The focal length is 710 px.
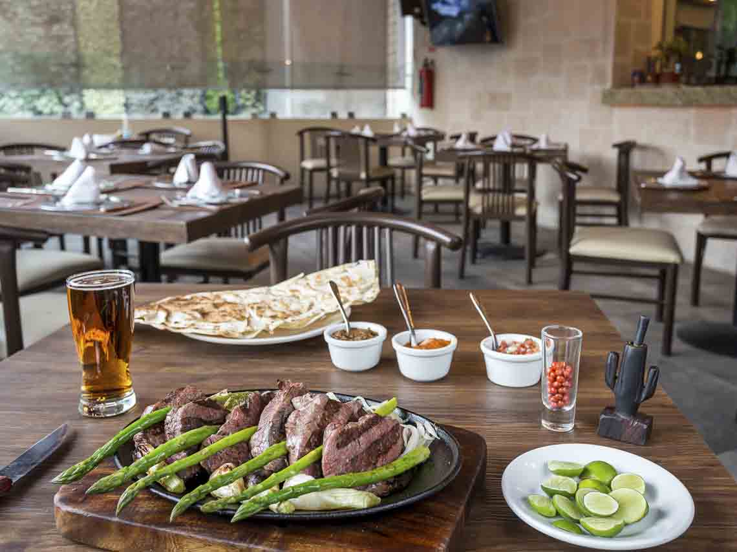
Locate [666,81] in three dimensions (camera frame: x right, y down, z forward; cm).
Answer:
(235, -153, 560)

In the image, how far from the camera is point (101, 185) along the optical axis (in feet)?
10.8

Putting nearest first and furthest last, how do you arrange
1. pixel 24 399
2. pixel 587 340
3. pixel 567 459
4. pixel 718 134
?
1. pixel 567 459
2. pixel 24 399
3. pixel 587 340
4. pixel 718 134

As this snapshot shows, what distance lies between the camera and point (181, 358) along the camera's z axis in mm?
1163

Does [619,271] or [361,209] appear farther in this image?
[619,271]

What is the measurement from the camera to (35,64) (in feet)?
25.8

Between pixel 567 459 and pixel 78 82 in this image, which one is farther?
pixel 78 82

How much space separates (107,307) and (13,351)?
3.74 ft

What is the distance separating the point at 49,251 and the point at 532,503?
2.73m

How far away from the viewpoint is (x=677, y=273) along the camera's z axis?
3.19 metres

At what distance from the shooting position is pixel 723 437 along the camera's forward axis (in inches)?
97.9

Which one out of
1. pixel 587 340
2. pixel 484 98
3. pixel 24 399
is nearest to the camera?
pixel 24 399

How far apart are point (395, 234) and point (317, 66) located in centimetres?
337

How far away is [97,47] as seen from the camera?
8.06 m

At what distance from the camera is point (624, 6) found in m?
5.94

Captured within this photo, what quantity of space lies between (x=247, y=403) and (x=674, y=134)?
5.36m

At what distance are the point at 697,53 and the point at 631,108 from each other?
63 centimetres

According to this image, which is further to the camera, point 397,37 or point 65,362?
point 397,37

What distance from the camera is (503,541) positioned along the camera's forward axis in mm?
667

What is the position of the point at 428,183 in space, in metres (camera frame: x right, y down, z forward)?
(0.67, -1.03, 7.88)

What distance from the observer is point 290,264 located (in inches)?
204

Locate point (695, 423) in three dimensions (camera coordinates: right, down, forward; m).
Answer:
(1.17, 0.53, 2.55)

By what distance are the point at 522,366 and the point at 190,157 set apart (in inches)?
105
